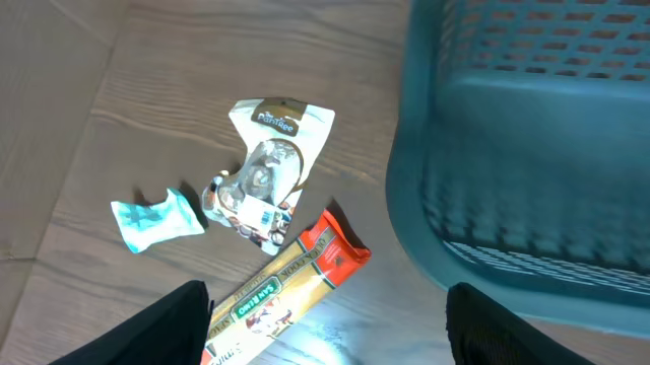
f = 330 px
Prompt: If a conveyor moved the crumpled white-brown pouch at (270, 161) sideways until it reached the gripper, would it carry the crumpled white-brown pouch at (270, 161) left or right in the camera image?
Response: right

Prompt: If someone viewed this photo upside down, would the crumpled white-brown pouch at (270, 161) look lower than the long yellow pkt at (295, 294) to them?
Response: yes

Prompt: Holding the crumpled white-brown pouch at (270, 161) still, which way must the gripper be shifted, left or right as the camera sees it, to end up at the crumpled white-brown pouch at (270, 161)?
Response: left

